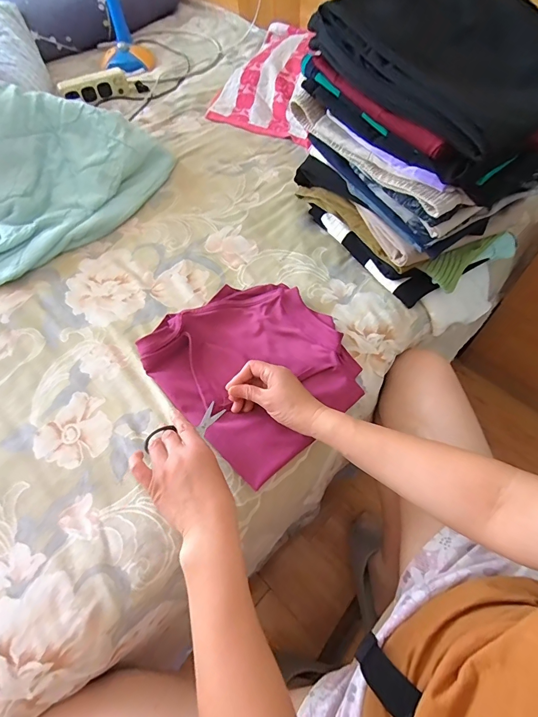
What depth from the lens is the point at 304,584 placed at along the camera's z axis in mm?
829

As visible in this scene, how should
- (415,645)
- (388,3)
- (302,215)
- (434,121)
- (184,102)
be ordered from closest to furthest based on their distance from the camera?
(415,645) < (434,121) < (388,3) < (302,215) < (184,102)

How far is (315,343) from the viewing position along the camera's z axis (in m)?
0.58

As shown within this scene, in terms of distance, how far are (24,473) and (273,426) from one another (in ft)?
1.13

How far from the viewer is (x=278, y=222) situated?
737 mm

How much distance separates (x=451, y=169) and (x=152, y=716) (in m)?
0.71

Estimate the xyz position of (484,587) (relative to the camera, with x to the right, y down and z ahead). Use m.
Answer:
(0.228, 0.243, 0.399)

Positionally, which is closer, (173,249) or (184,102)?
(173,249)

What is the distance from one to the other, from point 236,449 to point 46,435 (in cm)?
27.3

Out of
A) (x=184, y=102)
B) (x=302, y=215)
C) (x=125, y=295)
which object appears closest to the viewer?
(x=125, y=295)

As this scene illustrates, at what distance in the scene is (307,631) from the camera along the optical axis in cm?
78.7

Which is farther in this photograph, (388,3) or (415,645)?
(388,3)

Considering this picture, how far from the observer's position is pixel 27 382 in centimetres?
58.7

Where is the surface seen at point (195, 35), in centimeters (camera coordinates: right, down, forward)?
(-22.7, -99.9, 116.3)

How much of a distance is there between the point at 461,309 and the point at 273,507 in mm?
457

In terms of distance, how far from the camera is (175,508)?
0.39 meters

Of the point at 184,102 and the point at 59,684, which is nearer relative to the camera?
the point at 59,684

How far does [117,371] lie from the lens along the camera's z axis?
1.920 ft

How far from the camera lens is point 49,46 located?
110.1 cm

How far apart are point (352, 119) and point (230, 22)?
97.9cm

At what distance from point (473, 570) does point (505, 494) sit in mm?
152

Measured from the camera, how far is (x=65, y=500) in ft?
1.61

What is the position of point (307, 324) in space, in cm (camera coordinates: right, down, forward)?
(6.1, -5.4, 59.5)
